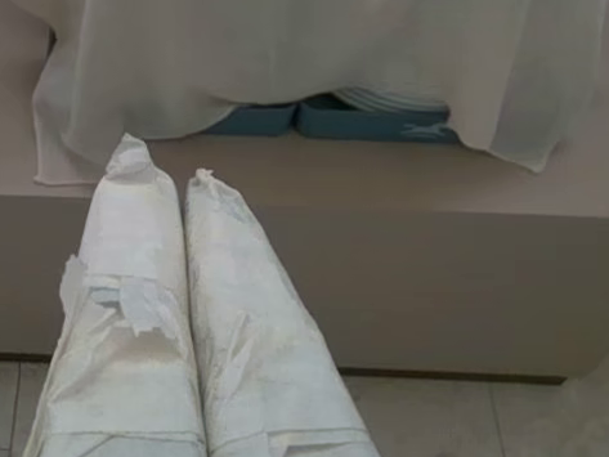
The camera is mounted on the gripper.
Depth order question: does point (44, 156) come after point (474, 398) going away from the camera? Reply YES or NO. NO.
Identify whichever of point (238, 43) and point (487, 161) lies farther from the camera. Point (487, 161).
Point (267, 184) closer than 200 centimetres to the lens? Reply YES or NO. YES.
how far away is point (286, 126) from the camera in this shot 88.2 centimetres.
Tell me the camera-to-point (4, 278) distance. 92.9 centimetres.
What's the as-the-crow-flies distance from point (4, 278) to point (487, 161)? 54.2 centimetres.
